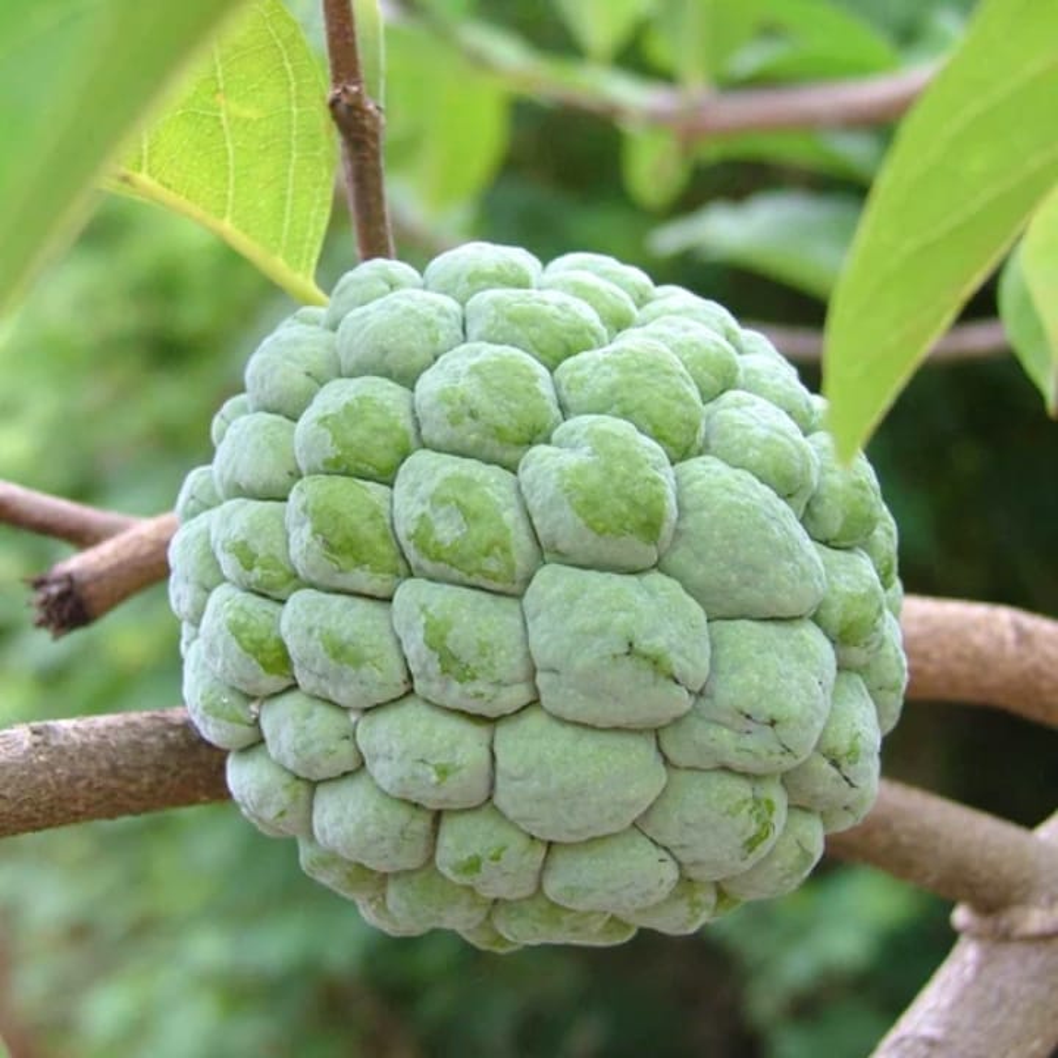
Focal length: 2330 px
nearest to cam (the sugar apple|the yellow-green leaf at <654, 165>) = sugar apple
point-to-point distance the green leaf at <770, 235>–the yellow-green leaf at <654, 165> (cm) = 4
